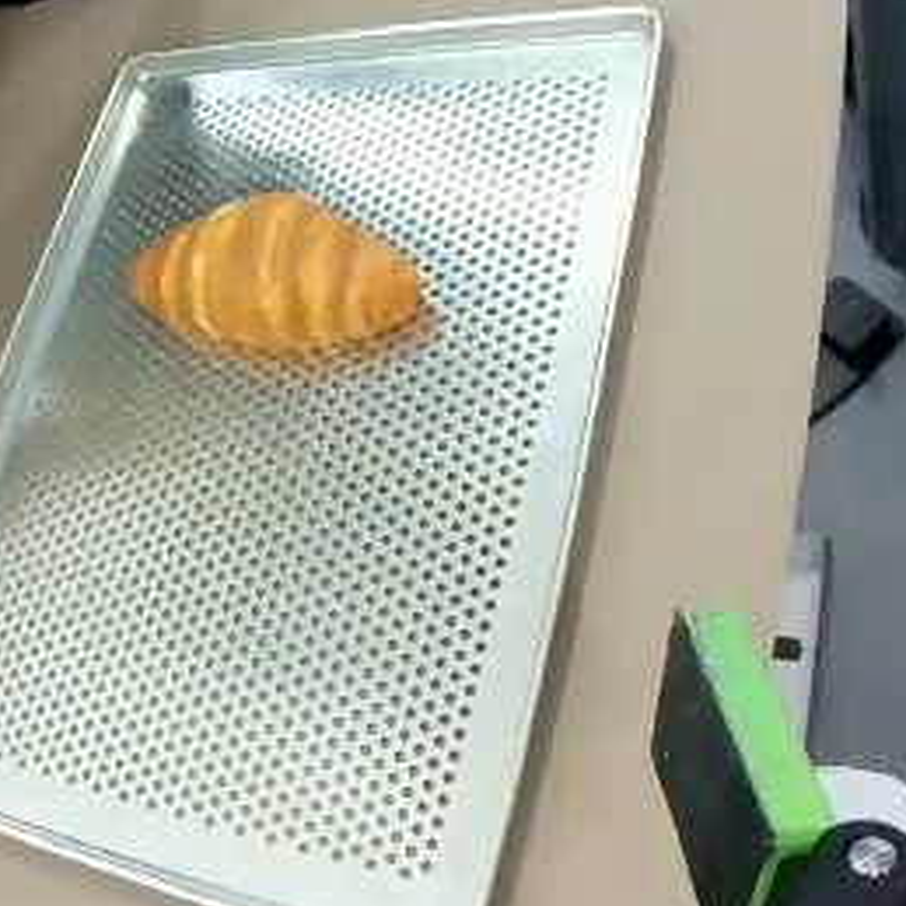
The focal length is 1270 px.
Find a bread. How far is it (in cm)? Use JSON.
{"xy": [274, 274], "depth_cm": 52.9}
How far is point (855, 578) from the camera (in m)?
1.218
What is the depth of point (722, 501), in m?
0.434
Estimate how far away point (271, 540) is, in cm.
50.9
